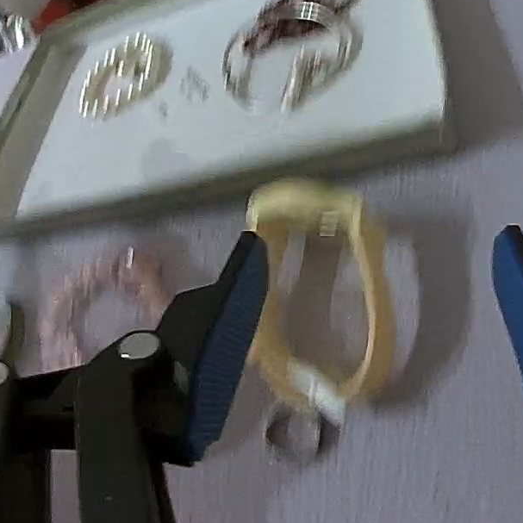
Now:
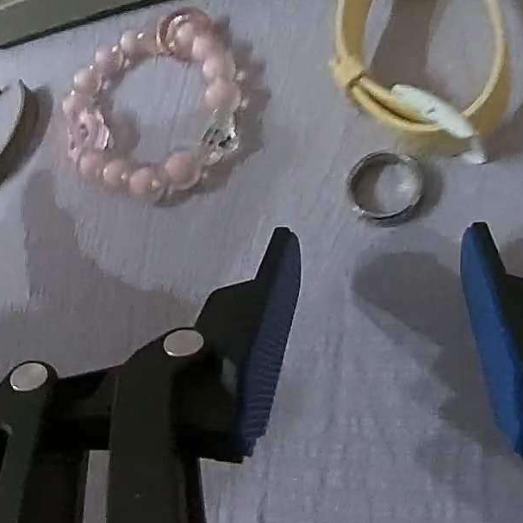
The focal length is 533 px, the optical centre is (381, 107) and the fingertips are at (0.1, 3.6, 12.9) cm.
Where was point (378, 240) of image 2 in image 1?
[289, 474]
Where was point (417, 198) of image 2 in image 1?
[317, 442]
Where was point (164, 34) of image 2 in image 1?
[118, 271]
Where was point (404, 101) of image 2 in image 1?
[296, 381]
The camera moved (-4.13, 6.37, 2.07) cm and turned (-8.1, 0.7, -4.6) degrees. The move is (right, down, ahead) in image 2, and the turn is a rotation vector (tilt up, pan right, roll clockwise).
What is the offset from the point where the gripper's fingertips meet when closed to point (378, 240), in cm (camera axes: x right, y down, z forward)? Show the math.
In image 1: (289, 474)
Lens distortion: too large to triangulate
Depth ≈ 14.3 cm
Right of the camera = (x - centre x) × depth / focal length = (378 - 381) × 14.3 / 533 = -0.1 cm
Down from the camera = (y - centre y) × depth / focal length = (240 - 107) × 14.3 / 533 = 3.6 cm
Offset = (right, down, depth) - fingertips = (-0.1, 3.6, 14.3) - (0.1, 3.6, 12.9) = (-0.2, 0.0, 1.4) cm
Between the fingers? maybe
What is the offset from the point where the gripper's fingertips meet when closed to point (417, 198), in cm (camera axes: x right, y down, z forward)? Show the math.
In image 1: (317, 442)
Lens distortion: too large to triangulate
Depth ≈ 14.5 cm
Right of the camera = (x - centre x) × depth / focal length = (417 - 381) × 14.5 / 533 = 1.0 cm
Down from the camera = (y - centre y) × depth / focal length = (198 - 107) × 14.5 / 533 = 2.5 cm
Offset = (right, down, depth) - fingertips = (1.0, 2.5, 14.5) - (0.1, 3.6, 12.9) = (0.9, -1.1, 1.6) cm
Between the fingers? no
